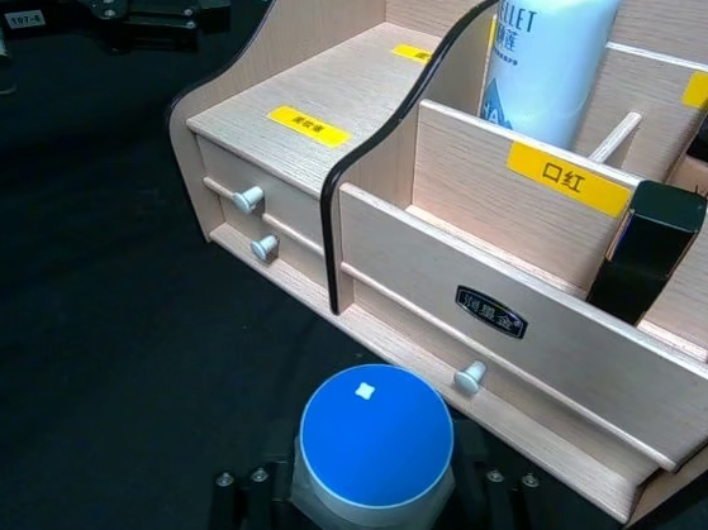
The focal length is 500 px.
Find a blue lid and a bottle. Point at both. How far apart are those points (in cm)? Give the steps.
Blue lid: at (376, 435), depth ≈ 14.9 cm
Bottle: at (554, 20), depth ≈ 17.8 cm
Offset across the image ≈ 15.5 cm
Depth offset = 17.8 - 14.9 = 2.9 cm
Total distance = sqrt(offset across the image^2 + depth offset^2) = sqrt(15.5^2 + 2.9^2) = 15.8 cm
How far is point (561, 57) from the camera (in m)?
0.188
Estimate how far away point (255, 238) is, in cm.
30.4
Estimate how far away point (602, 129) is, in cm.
23.8
